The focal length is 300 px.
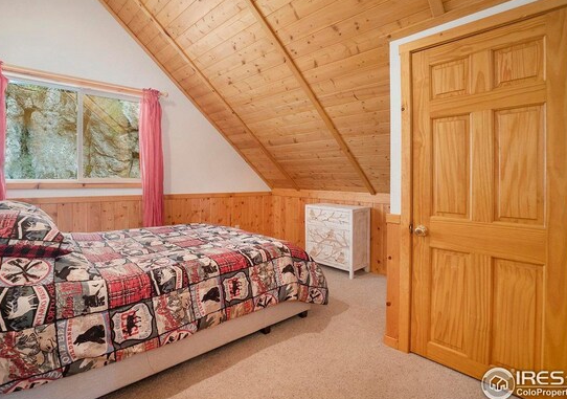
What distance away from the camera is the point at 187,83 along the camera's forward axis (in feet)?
13.2

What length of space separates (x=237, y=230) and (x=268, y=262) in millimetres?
802

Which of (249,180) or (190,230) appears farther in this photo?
(249,180)

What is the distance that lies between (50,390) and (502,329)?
7.60 feet

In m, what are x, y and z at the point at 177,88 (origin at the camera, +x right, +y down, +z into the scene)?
(-1.49, -1.55, 4.17)

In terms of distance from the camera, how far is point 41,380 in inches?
51.4

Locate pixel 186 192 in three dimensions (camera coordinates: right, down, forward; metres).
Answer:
(-1.40, -0.11, 4.32)

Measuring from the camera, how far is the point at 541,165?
1.56 metres

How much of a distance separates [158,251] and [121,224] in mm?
1900

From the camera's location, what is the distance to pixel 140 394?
1651mm

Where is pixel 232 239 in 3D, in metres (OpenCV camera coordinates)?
(-0.44, 0.34, 2.61)

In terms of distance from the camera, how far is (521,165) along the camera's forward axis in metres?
1.61

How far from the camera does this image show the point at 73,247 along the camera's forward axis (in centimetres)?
204

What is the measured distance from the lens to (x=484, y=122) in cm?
170

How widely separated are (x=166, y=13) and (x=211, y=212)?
2610mm

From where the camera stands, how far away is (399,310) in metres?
2.12

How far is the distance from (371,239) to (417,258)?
6.43 ft

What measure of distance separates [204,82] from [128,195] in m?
1.72

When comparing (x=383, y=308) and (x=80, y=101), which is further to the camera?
(x=80, y=101)

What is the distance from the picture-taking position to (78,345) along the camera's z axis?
141 cm

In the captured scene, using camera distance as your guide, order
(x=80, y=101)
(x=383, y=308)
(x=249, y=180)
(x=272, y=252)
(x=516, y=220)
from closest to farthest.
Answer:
(x=516, y=220)
(x=272, y=252)
(x=383, y=308)
(x=80, y=101)
(x=249, y=180)

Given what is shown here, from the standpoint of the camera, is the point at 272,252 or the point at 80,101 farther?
the point at 80,101

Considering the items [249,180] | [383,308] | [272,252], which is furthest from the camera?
[249,180]
